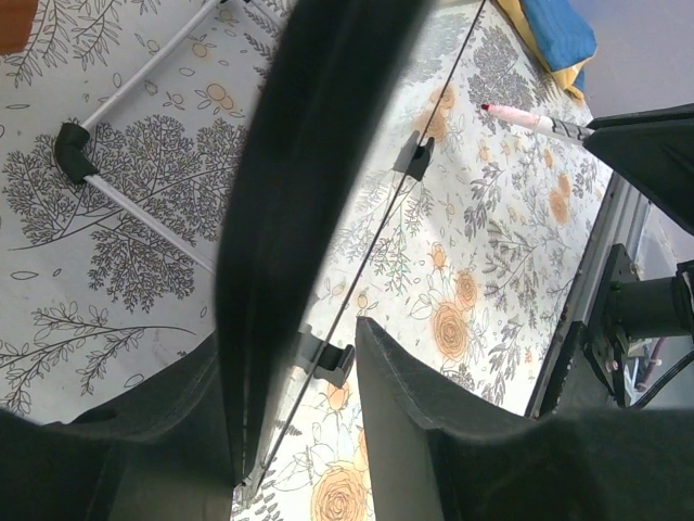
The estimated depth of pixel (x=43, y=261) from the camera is 17.2 centimeters.
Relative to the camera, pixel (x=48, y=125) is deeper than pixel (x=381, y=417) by 8.6 centimeters.
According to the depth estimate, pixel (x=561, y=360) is 44.7 centimeters from the camera.
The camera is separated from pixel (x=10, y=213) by 16.7 centimeters.
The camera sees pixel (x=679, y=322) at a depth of 48.9 centimeters.
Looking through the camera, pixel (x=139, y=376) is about 18.7 centimeters away.
